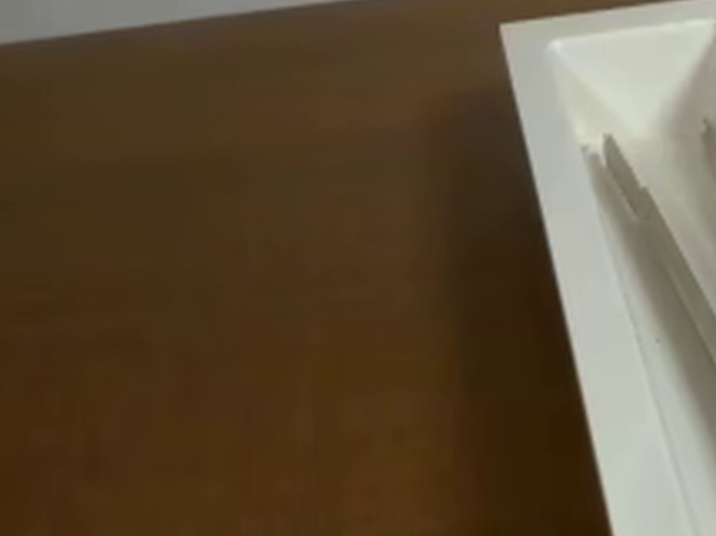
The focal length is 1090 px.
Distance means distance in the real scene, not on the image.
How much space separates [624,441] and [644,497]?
0.018 m

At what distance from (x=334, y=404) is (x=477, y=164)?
14.3 centimetres

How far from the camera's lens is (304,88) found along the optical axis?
1.762ft

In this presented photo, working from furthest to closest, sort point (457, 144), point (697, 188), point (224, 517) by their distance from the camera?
point (457, 144), point (697, 188), point (224, 517)

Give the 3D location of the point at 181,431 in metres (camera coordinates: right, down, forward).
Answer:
(-0.056, 0.051, 0.362)

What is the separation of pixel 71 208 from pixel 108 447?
15.4cm

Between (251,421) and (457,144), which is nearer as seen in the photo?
(251,421)

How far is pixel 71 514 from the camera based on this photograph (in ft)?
1.129

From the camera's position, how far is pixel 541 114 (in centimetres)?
38.9

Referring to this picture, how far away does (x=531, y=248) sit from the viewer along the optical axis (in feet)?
1.323

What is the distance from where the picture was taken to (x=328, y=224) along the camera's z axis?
1.443 ft

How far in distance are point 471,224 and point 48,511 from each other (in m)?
0.181

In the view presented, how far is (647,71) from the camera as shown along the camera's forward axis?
427 mm

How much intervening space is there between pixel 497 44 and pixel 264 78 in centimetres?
12.0

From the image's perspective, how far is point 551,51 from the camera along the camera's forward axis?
1.395 feet

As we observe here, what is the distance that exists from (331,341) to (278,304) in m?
0.031

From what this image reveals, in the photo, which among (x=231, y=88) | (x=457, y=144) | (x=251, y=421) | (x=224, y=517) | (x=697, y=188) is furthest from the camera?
(x=231, y=88)

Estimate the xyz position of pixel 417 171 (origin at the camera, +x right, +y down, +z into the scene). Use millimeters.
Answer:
(26, -42, 460)

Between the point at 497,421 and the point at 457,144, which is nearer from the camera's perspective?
the point at 497,421

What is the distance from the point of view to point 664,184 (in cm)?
41.7

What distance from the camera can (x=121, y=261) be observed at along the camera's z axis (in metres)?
0.446

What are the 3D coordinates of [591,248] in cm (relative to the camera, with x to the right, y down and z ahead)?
(7.1, -0.6, 32.5)
